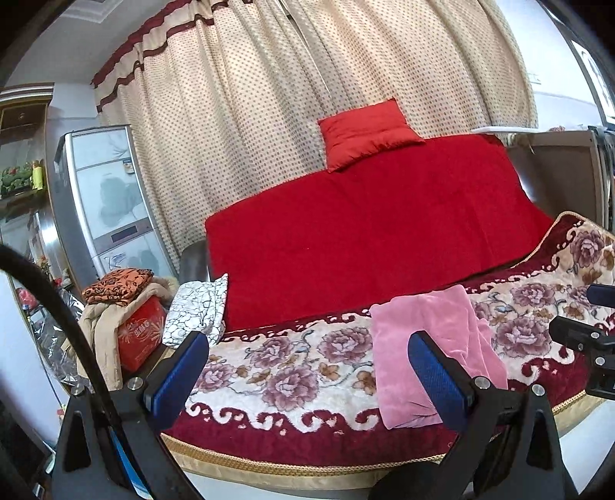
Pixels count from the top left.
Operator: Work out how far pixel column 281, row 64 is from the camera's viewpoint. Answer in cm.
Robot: 85.4cm
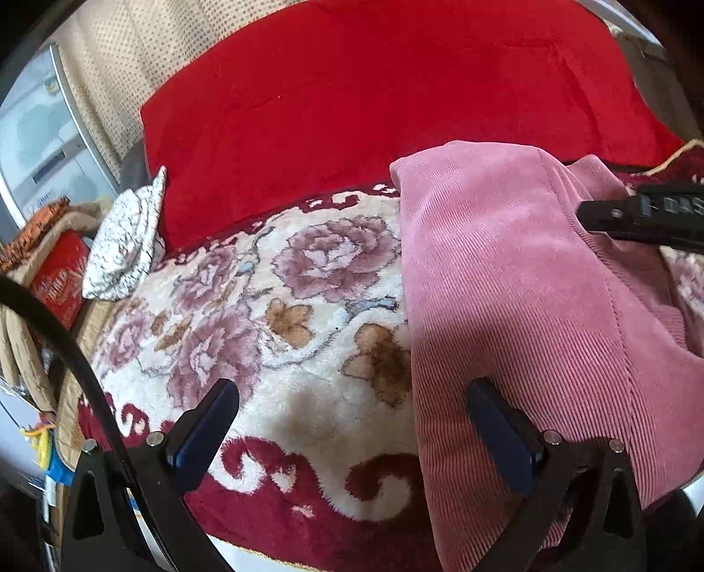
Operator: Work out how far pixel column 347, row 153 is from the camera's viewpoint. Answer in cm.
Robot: 41.5cm
